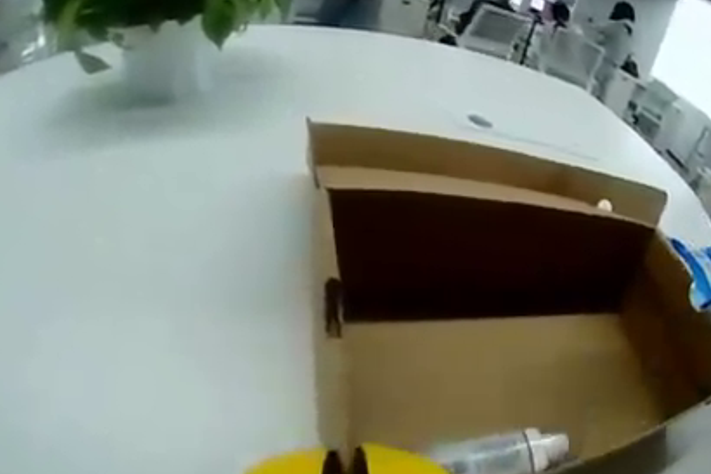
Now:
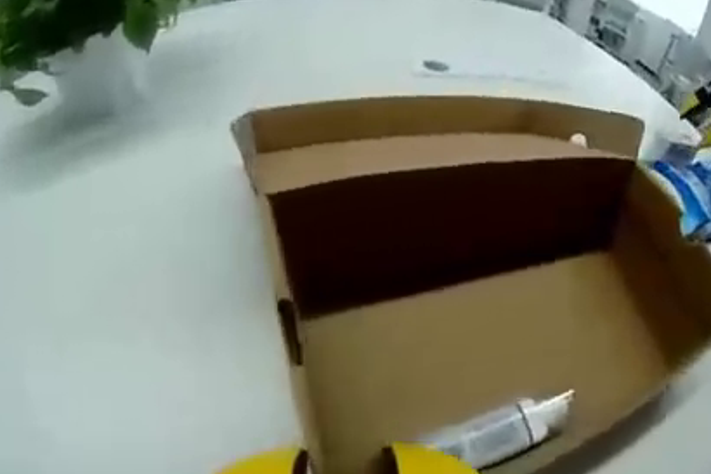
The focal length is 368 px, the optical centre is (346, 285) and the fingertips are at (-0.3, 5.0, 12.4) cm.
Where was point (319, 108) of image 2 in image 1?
[376, 132]
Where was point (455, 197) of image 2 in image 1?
[493, 231]
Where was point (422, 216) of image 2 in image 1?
[461, 243]
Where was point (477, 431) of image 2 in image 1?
[484, 453]
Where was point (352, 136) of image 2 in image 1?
[399, 167]
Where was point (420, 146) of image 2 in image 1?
[465, 185]
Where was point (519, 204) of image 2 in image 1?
[547, 250]
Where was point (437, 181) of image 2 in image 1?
[481, 214]
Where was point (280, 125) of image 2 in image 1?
[337, 140]
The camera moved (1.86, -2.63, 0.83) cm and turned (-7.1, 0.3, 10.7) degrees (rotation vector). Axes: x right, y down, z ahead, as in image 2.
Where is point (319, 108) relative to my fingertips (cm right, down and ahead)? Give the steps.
Same point in image 1: (376, 132)
Lens distortion: too large to triangulate
Depth ≈ 29.7 cm
Right of the camera ≈ -2.3 cm
Down from the camera ≈ -15.6 cm
From the fingertips = (right, down, depth) - fingertips = (-2.3, -15.6, 29.7) - (-0.3, 5.0, 12.4) = (-2.0, -20.6, 17.3) cm
Is that point where the fingertips would close? no
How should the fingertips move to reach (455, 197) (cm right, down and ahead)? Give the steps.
Same point in image 1: (493, 231)
Lens distortion: small
With the camera's turn undone = (493, 231) rotated by (7.1, -0.3, -10.7) degrees = (478, 156)
Parallax in y = 156 - 197 = -41 px
Pixels from centre = 156 - 285 = -129 px
Depth = (focal length × move down - pixels from centre × move ahead) / parallax = (368 × (-2.63) - (-129) × 0.83) / (-41) = (-967.84 - (-107.07)) / (-41) = -860.77 / (-41) = 21.0 cm
Right of the camera ≈ 6.5 cm
Down from the camera ≈ -5.3 cm
From the fingertips = (right, down, depth) - fingertips = (6.5, -5.3, 21.0) - (-0.3, 5.0, 12.4) = (6.8, -10.3, 8.6) cm
Is that point where the fingertips would close? no
